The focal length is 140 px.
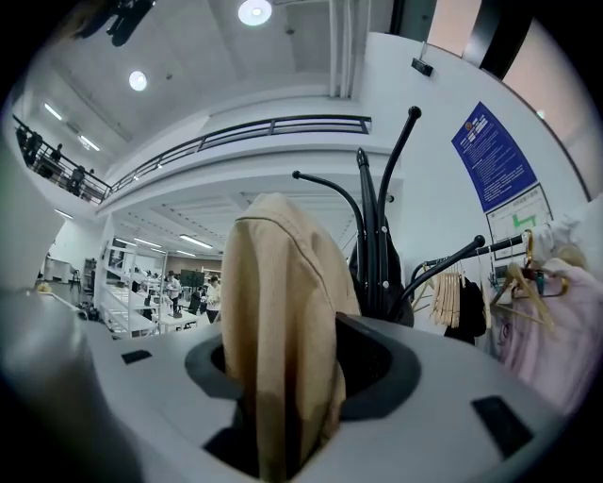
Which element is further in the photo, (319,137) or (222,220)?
(222,220)

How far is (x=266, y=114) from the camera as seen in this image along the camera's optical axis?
192.7 cm

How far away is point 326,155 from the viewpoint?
121.5cm

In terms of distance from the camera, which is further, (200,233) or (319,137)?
(200,233)

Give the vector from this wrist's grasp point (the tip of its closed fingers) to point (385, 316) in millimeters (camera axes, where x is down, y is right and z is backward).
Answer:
(58, 134, -76)

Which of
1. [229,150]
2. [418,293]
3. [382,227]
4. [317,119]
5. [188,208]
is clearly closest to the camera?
[382,227]

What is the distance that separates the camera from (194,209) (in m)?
2.425

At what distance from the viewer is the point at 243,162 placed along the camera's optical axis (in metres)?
1.292

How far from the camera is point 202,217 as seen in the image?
2.736 meters

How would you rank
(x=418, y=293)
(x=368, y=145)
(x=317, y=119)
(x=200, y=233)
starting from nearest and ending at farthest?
(x=418, y=293) → (x=368, y=145) → (x=317, y=119) → (x=200, y=233)

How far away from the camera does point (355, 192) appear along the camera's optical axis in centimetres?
182.4

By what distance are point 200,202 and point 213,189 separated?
3.710 feet

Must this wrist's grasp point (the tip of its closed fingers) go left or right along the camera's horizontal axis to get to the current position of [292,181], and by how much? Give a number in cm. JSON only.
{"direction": "left", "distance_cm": 7.9}

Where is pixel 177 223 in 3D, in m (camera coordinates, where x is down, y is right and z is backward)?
(-0.451, -2.789, -2.594)

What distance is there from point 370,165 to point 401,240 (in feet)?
2.443

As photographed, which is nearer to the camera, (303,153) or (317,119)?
(303,153)

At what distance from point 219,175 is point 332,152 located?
1178mm

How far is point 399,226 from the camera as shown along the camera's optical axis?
1.194 meters

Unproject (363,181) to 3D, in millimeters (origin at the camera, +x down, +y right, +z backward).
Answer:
(-134, 134, -282)

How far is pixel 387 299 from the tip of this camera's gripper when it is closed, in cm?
16.9

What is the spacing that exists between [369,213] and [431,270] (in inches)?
5.84

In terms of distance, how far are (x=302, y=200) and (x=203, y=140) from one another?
6.821 ft

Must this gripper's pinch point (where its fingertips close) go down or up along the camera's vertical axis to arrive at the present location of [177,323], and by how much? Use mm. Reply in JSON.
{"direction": "down", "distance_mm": 1610}

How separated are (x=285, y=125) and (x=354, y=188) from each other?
140.3 centimetres

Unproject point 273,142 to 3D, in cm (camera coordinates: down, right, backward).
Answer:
(-97.9, -27.2, -121.0)

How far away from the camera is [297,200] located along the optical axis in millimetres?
2109

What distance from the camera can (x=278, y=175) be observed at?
48.20 inches
